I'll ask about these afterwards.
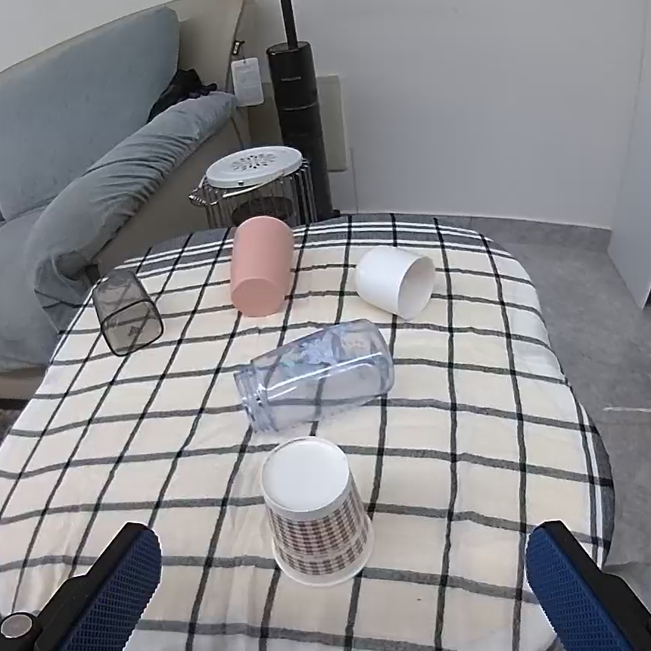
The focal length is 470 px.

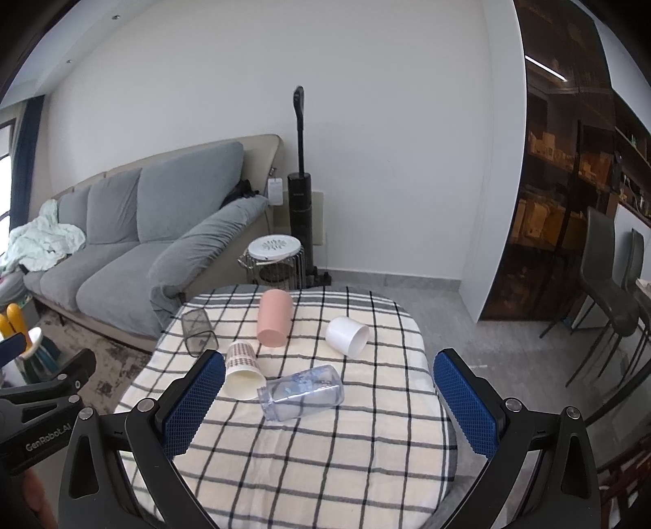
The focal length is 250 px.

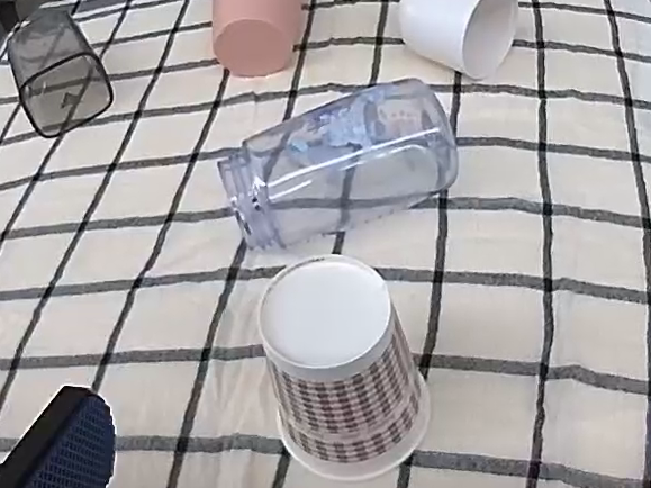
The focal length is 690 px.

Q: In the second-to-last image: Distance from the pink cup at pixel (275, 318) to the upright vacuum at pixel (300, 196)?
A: approx. 796 mm
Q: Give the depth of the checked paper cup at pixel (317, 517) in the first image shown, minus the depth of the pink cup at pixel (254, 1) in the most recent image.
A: -227 mm
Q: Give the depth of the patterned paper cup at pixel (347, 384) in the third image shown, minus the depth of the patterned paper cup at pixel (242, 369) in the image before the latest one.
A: -105 mm
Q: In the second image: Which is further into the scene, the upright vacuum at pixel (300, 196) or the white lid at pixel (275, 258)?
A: the upright vacuum
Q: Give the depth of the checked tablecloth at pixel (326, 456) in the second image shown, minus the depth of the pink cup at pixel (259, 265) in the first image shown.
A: -184 mm
